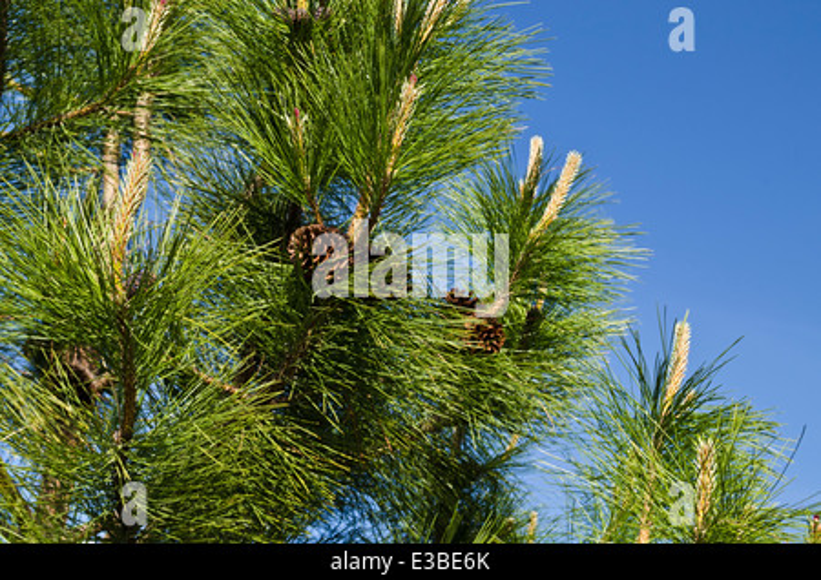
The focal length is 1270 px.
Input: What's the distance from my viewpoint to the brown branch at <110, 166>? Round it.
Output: 7 ft
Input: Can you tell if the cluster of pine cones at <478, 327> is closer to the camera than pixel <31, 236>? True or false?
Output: false
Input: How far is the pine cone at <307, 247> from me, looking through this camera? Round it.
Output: 5 ft
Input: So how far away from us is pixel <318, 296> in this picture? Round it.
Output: 5 ft
